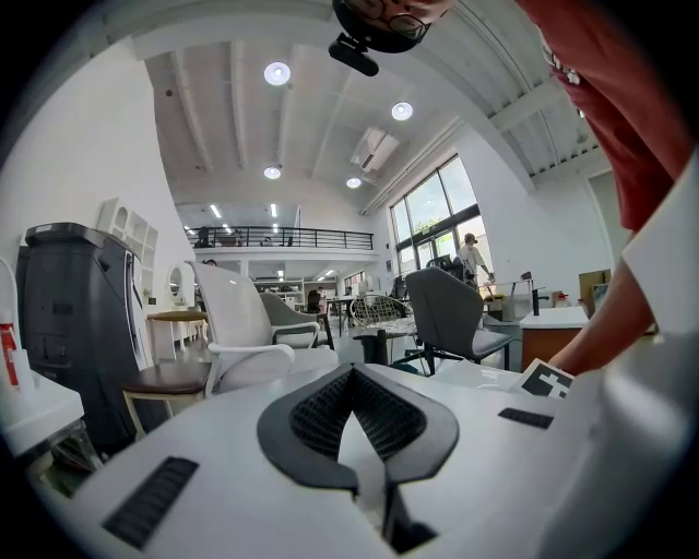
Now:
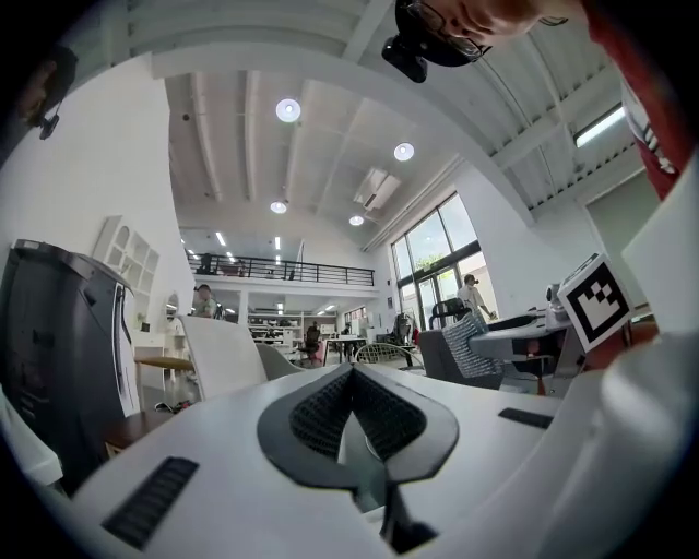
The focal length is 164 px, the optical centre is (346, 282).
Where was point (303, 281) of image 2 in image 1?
[301, 246]
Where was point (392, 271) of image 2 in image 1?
[391, 234]
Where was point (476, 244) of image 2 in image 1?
[476, 207]
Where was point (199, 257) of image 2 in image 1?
[195, 231]
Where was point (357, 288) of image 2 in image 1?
[356, 252]
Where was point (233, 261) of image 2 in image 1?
[230, 232]
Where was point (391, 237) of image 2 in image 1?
[390, 199]
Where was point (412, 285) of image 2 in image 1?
[411, 248]
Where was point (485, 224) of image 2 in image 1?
[485, 188]
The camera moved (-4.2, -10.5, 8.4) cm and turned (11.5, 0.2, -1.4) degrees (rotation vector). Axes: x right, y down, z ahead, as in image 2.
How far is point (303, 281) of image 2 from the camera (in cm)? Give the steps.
Match in image 1: (301, 246)
Lens distortion: small
With the camera's turn undone = (301, 246) rotated by (-11.5, -0.2, 1.4) degrees = (302, 278)
Disparity in y = 278 - 281 = -3 px, too small to triangulate
Depth: about 530.1 cm
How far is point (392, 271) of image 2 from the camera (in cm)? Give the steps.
Match in image 1: (391, 234)
Lens distortion: small
With the camera's turn undone = (391, 234) rotated by (-11.5, -0.2, 1.4) degrees = (389, 269)
Disparity in x = 389 - 392 = -3 px, too small to triangulate
Depth: about 565.0 cm
